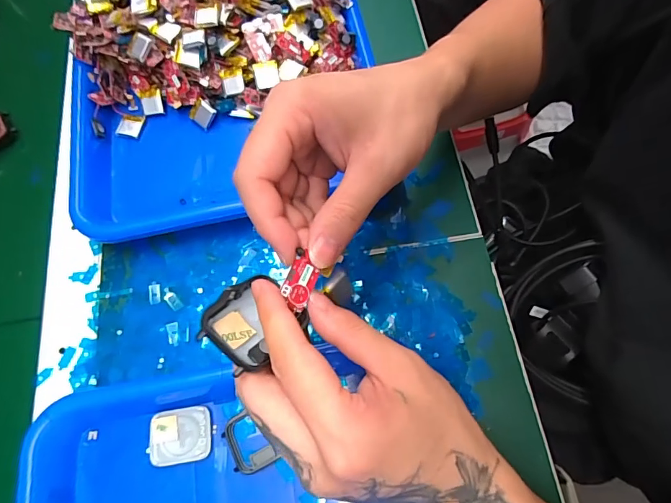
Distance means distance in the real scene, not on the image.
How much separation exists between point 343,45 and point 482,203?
0.671ft

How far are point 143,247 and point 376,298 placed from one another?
18.7cm

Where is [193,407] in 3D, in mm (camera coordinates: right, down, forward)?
(-95, 106, 286)

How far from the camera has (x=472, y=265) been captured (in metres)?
0.316

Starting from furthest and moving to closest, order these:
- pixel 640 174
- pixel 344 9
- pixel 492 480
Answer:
pixel 344 9 → pixel 640 174 → pixel 492 480

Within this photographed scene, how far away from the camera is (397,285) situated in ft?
1.018

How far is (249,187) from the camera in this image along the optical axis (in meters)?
0.190

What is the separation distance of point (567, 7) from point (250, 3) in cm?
24.1

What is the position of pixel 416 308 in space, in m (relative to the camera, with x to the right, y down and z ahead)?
(0.061, 0.043, 0.305)

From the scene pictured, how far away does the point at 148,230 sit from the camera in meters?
0.309

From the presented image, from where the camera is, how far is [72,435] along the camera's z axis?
27.8cm

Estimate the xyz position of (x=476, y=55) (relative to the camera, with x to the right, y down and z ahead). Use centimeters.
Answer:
(8.7, -12.0, 24.8)

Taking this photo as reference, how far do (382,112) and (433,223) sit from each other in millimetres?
153

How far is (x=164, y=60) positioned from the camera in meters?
0.349

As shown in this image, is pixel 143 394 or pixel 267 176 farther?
pixel 143 394

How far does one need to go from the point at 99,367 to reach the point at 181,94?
0.224 metres

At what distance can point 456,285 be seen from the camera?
311 mm

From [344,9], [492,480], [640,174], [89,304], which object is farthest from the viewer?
[344,9]

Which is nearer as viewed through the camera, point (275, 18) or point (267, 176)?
point (267, 176)

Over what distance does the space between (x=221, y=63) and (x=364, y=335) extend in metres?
0.271

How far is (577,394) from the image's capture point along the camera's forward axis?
357mm

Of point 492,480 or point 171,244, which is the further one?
point 171,244

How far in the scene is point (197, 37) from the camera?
342 mm
